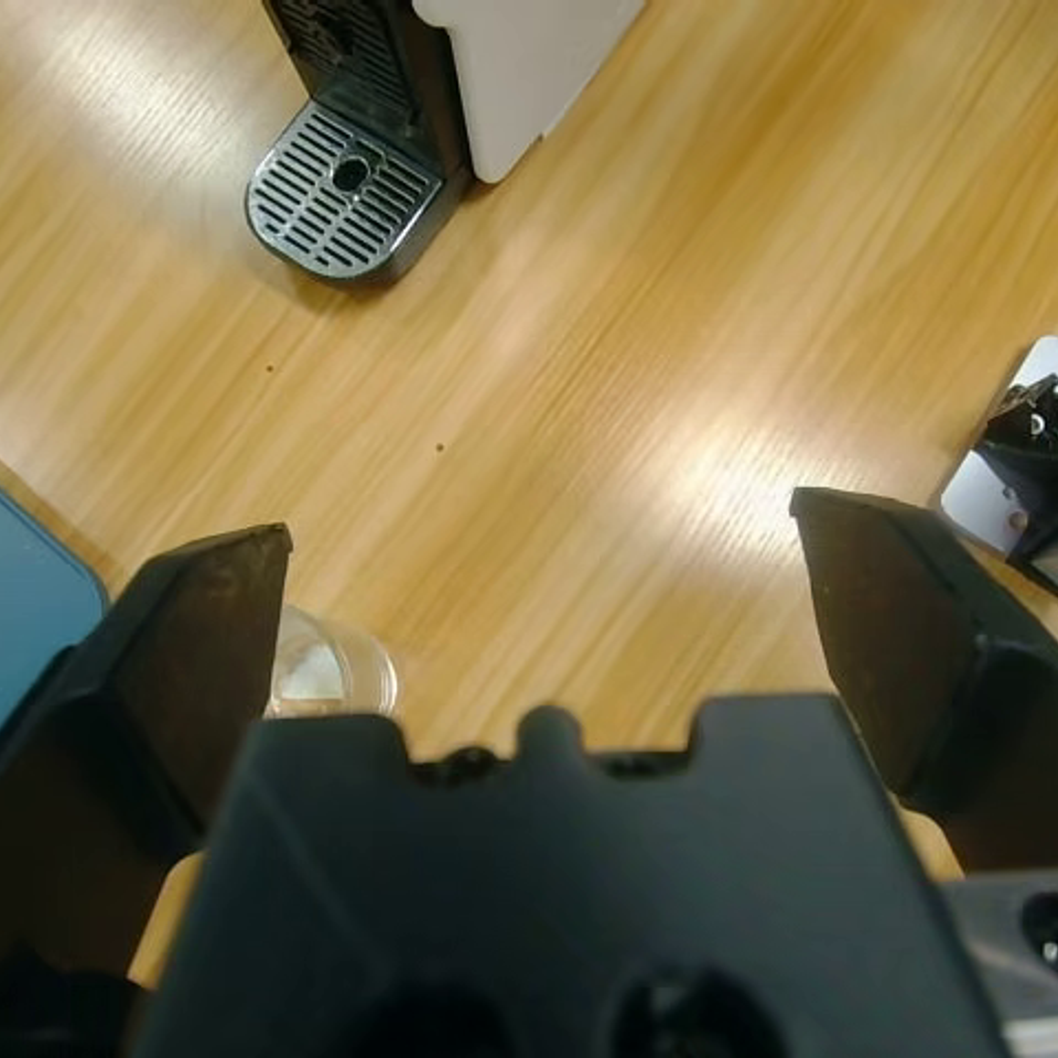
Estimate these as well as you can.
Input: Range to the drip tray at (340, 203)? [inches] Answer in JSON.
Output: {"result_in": 12.5}
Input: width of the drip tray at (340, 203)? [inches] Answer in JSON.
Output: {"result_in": 3.5}
